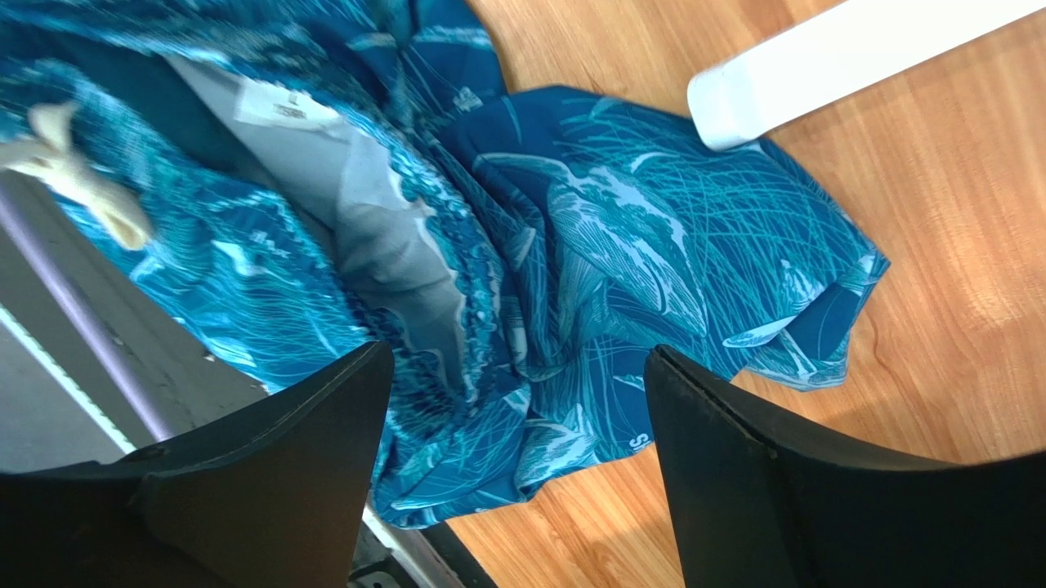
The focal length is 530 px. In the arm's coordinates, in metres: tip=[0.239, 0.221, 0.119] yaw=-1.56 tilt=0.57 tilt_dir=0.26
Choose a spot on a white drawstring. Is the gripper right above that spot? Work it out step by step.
White drawstring: pixel (42, 156)
Spot straight below the gripper: (540, 283)
Gap right in the image ≈ -0.170 m
Gap up in the image ≈ 0.052 m
Image right, in the arm's axes = (cos(yaw), sin(yaw)) = (cos(-1.56), sin(-1.56)) = (0.011, -1.000)
Image up, in the arm's axes = (-sin(yaw), cos(yaw)) = (1.000, 0.011)
Move = gap right · image right + gap up · image up = -0.170 · (0.011, -1.000) + 0.052 · (1.000, 0.011) = (0.050, 0.171) m
New position = tip + move = (0.239, 0.221) + (0.050, 0.171) = (0.289, 0.392) m
Length of the move = √(0.050² + 0.171²) = 0.178 m
Lined up (within 0.02 m)? 0.178 ≥ 0.02, so no
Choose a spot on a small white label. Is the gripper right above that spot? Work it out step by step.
Small white label: pixel (270, 104)
Spot straight below the gripper: (540, 283)
Gap right in the image ≈ -0.091 m
Gap up in the image ≈ 0.068 m
Image right, in the arm's axes = (cos(yaw), sin(yaw)) = (cos(-1.56), sin(-1.56)) = (0.011, -1.000)
Image up, in the arm's axes = (-sin(yaw), cos(yaw)) = (1.000, 0.011)
Move = gap right · image right + gap up · image up = -0.091 · (0.011, -1.000) + 0.068 · (1.000, 0.011) = (0.067, 0.092) m
New position = tip + move = (0.239, 0.221) + (0.067, 0.092) = (0.306, 0.313) m
Length of the move = √(0.067² + 0.092²) = 0.114 m
Lined up (within 0.02 m)? 0.114 ≥ 0.02, so no
